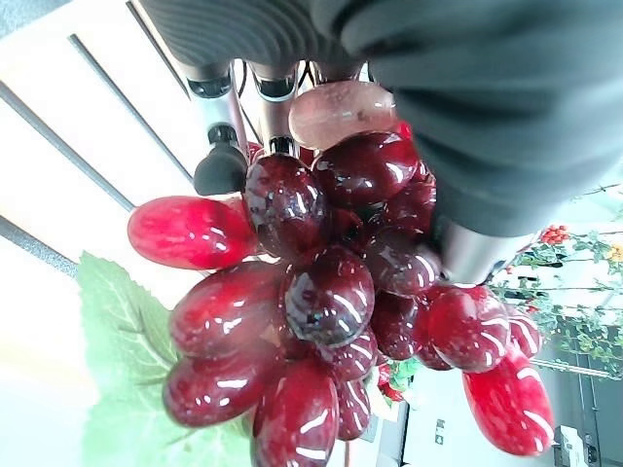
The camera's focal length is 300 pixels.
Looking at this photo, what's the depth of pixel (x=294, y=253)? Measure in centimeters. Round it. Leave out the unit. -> 9
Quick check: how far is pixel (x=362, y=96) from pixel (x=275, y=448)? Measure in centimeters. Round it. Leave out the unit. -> 11
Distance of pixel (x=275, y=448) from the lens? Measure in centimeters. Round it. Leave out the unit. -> 8
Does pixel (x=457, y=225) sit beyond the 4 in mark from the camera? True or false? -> false
